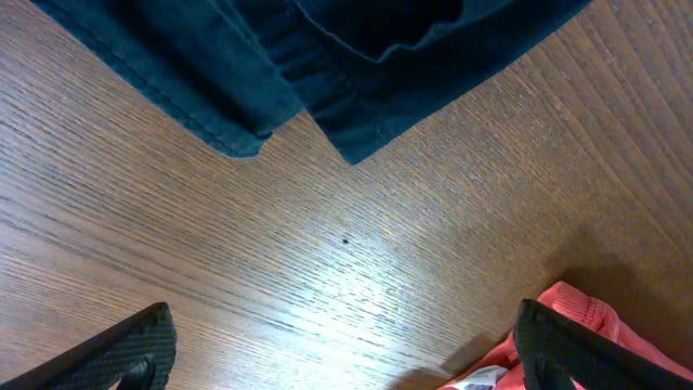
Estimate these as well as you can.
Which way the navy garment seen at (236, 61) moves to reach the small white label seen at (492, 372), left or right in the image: right.
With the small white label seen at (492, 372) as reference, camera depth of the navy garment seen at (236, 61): closer.
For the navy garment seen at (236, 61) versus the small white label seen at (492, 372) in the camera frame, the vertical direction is up.
